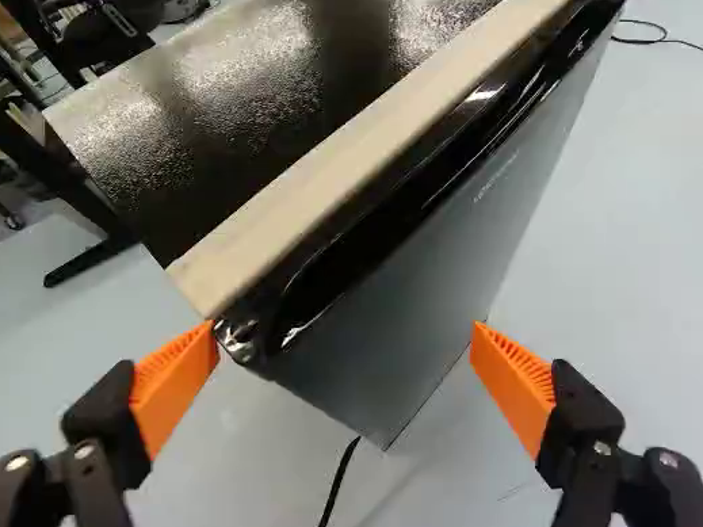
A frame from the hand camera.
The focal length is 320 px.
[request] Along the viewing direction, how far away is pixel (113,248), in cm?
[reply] 132.6
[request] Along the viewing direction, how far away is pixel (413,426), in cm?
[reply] 83.6
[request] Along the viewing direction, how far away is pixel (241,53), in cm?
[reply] 32.9
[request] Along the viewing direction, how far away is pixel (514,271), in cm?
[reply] 102.0
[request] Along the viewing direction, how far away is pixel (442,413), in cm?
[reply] 84.2
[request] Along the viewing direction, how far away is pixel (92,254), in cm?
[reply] 132.0
